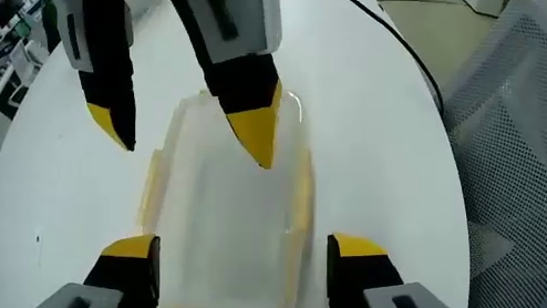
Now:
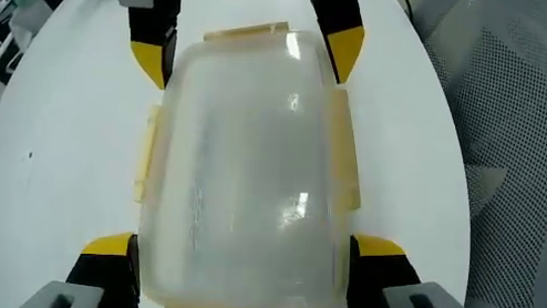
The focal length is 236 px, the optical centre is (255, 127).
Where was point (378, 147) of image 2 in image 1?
hidden
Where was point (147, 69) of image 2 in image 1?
moved
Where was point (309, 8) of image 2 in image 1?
[326, 105]
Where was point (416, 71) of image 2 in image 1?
[441, 189]
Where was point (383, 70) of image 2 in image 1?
[407, 195]
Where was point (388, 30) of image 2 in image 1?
[415, 134]
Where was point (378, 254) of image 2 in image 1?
on the gripper
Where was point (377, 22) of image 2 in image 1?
[403, 123]
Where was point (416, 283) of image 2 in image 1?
on the gripper
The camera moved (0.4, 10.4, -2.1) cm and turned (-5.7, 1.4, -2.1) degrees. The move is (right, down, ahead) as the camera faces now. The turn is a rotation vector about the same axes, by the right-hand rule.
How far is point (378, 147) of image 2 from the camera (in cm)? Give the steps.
Same point in image 1: hidden, so can't triangulate
Depth by eye ≈ 17.1 cm
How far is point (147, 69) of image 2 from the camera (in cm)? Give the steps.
Same point in image 1: it moved, so can't triangulate
Depth by eye ≈ 13.4 cm
